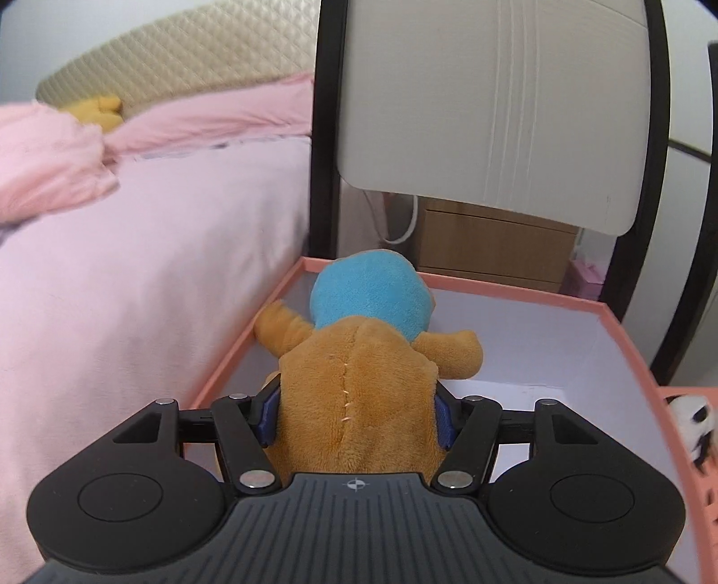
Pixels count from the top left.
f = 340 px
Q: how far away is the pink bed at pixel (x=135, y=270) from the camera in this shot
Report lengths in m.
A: Roughly 0.178 meters.
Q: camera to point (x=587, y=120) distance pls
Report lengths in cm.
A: I'd estimate 21.8 centimeters.
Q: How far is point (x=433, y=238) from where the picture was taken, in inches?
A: 30.4 inches.
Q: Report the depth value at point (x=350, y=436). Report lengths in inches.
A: Looks like 4.5 inches.
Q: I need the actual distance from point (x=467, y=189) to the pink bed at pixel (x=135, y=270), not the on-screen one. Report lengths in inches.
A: Straight line: 10.6 inches.
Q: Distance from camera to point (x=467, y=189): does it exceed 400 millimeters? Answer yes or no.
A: no
